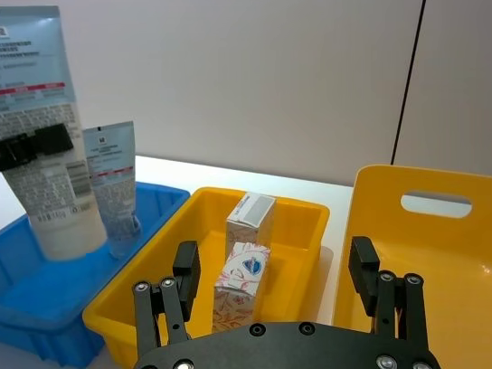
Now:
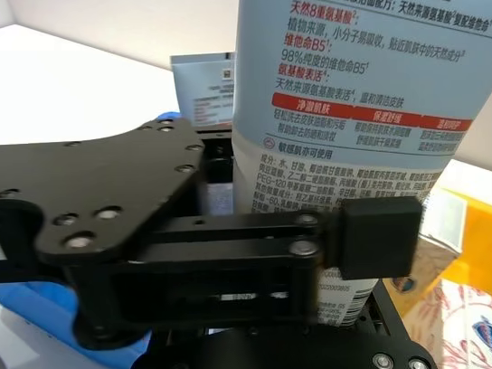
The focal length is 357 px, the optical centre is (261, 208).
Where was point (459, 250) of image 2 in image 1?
[257, 226]
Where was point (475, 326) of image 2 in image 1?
[244, 262]
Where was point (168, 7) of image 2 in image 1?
[92, 101]
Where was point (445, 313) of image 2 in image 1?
[229, 258]
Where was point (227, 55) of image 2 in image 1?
[90, 128]
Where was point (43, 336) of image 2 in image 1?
out of view
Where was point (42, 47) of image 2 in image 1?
out of view
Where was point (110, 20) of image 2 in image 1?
hidden
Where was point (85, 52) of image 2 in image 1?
hidden
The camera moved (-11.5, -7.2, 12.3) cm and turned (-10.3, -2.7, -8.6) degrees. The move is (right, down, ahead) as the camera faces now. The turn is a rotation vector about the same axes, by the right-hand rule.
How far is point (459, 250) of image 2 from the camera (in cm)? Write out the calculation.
Match in image 1: (257, 226)
Lens distortion: small
With the camera's turn undone = (257, 226) rotated by (10.3, 2.7, 8.6) degrees = (276, 162)
Parallax in x = 276 - 459 = -183 px
Pixels from centre = 276 - 261 = 15 px
Depth = (focal length × move right - pixels from centre × move ahead) / parallax = (357 × (-11.5) - 15 × 12.3) / (-183) = (-4105.5 - 184.5) / (-183) = -4290 / (-183) = 23.4 cm
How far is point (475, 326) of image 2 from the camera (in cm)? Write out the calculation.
Match in image 1: (244, 262)
Lens distortion: small
With the camera's turn undone = (244, 262) rotated by (10.3, 2.7, 8.6) degrees = (258, 196)
Parallax in x = 258 - 475 = -217 px
Pixels from centre = 258 - 261 = -3 px
Depth = (focal length × move right - pixels from centre × move ahead) / parallax = (357 × (-11.5) - (-3) × 12.3) / (-217) = (-4105.5 - (-36.9)) / (-217) = -4068.6 / (-217) = 18.7 cm
